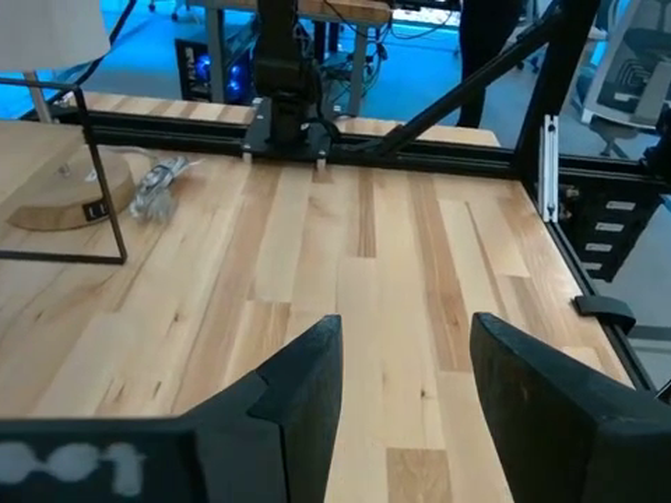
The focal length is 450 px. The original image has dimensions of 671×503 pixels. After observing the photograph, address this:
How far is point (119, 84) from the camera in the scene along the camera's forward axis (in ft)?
9.671

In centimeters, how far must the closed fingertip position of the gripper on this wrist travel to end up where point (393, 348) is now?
31.4

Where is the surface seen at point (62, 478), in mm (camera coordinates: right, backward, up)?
(-21, -37, -18)

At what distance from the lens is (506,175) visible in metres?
0.681

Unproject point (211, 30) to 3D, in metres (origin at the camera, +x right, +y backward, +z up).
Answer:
(-0.478, -1.804, 0.864)

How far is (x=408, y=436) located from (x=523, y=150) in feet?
1.591

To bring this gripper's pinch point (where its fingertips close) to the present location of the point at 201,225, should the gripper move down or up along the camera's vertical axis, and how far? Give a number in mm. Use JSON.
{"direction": "up", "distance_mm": 50}

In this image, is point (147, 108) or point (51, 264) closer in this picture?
point (51, 264)

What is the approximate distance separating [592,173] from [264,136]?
50.9 cm

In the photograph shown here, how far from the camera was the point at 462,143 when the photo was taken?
0.775m

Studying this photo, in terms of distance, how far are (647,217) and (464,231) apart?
0.366 metres

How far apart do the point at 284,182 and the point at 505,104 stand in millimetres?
3238

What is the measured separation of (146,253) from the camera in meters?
0.497

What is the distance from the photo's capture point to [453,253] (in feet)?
1.744

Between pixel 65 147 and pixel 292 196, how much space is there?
0.927ft

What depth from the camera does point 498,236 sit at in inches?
22.20

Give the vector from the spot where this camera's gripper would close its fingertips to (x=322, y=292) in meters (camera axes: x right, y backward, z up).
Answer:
(-0.031, -0.358, -0.022)

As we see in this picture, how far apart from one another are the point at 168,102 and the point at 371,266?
0.536m

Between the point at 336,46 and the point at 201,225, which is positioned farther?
the point at 336,46

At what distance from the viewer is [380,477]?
319 mm

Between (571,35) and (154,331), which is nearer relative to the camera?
(154,331)

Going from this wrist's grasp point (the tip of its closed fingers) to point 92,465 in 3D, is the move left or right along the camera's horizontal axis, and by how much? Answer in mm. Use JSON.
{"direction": "left", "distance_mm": 37}

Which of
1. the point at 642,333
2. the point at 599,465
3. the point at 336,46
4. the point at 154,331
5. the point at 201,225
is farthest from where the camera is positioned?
the point at 336,46

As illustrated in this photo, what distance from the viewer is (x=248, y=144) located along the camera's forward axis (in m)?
0.665

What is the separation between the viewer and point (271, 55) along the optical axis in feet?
1.873

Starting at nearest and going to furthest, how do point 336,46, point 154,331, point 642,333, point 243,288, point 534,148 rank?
point 154,331, point 243,288, point 534,148, point 642,333, point 336,46

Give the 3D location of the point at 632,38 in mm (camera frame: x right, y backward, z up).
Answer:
(1287, -1856, 925)
